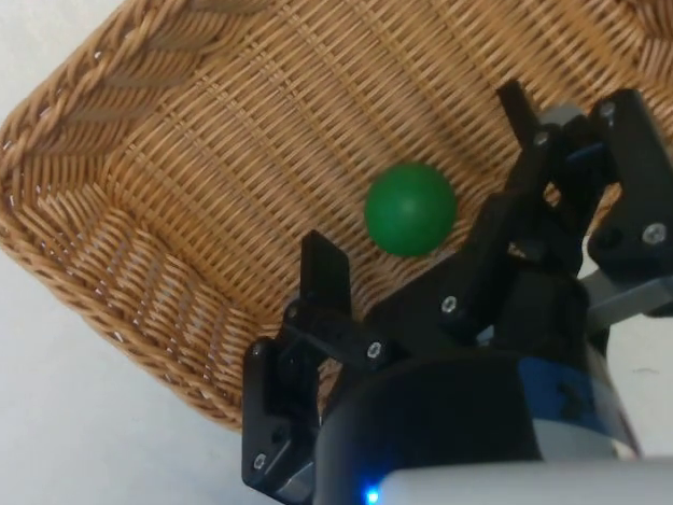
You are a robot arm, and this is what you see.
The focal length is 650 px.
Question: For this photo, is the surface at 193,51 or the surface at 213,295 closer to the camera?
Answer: surface at 193,51

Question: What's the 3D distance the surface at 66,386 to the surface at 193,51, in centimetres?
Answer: 22.9

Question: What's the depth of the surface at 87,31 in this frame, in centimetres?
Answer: 30.7

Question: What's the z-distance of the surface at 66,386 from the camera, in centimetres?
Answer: 40.4

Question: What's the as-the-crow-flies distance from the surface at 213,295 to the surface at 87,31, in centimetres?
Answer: 14.3

